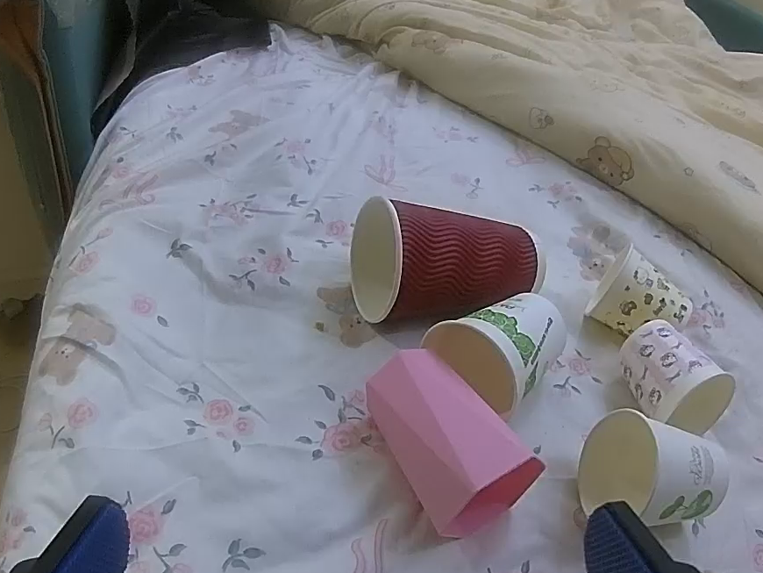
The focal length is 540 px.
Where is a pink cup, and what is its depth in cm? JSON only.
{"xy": [466, 465], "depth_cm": 24.9}
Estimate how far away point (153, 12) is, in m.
0.714
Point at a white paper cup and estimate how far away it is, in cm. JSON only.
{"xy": [670, 473], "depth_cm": 24.5}
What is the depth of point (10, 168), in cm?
62.6
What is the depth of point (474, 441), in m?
0.257
